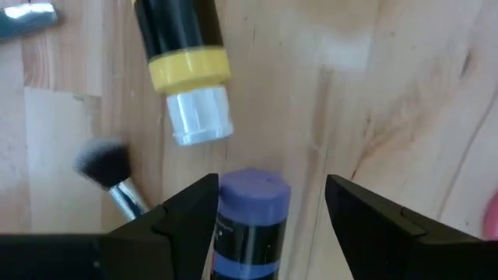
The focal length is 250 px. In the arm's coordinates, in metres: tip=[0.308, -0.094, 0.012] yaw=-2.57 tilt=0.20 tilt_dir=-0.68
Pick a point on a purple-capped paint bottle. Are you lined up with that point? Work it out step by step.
Purple-capped paint bottle: at (249, 214)
Going straight down, the gripper lands at: (272, 171)
Gap right in the image: about -0.010 m
Gap up in the image: about -0.009 m
Image right, in the arm's axes = (cos(yaw), sin(yaw)) = (cos(-2.57), sin(-2.57)) = (-0.841, -0.541)
Image up, in the arm's axes = (-sin(yaw), cos(yaw)) = (0.541, -0.841)
Move = gap right * image right + gap up * image up = -0.010 * (-0.841, -0.541) + (-0.009) * (0.541, -0.841) = (0.004, 0.013) m
Goal = tip + move = (0.308, -0.094) + (0.004, 0.013) = (0.312, -0.081) m
Length of the move = sqrt(0.004^2 + 0.013^2) = 0.014 m
Lined up (within 0.02 m)? 0.014 < 0.02, so yes
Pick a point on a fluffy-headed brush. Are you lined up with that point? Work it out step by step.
Fluffy-headed brush: at (105, 168)
Going straight down, the gripper lands at: (272, 171)
Gap right in the image: about -0.088 m
Gap up in the image: about 0.000 m
Image right, in the arm's axes = (cos(yaw), sin(yaw)) = (cos(-2.57), sin(-2.57)) = (-0.841, -0.541)
Image up, in the arm's axes = (-sin(yaw), cos(yaw)) = (0.541, -0.841)
Move = gap right * image right + gap up * image up = -0.088 * (-0.841, -0.541) + 0.000 * (0.541, -0.841) = (0.074, 0.048) m
Goal = tip + move = (0.308, -0.094) + (0.074, 0.048) = (0.382, -0.046) m
Length of the move = sqrt(0.074^2 + 0.048^2) = 0.088 m
Lined up (within 0.02 m)? 0.088 >= 0.02, so no
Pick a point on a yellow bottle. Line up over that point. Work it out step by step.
Yellow bottle: at (183, 63)
Going straight down, the gripper lands at: (272, 171)
Gap right in the image: about -0.036 m
Gap up in the image: about 0.049 m
Image right, in the arm's axes = (cos(yaw), sin(yaw)) = (cos(-2.57), sin(-2.57)) = (-0.841, -0.541)
Image up, in the arm's axes = (-sin(yaw), cos(yaw)) = (0.541, -0.841)
Move = gap right * image right + gap up * image up = -0.036 * (-0.841, -0.541) + 0.049 * (0.541, -0.841) = (0.057, -0.022) m
Goal = tip + move = (0.308, -0.094) + (0.057, -0.022) = (0.365, -0.116) m
Length of the move = sqrt(0.057^2 + (-0.022)^2) = 0.061 m
Lined up already (within 0.02 m)? 0.061 >= 0.02, so no
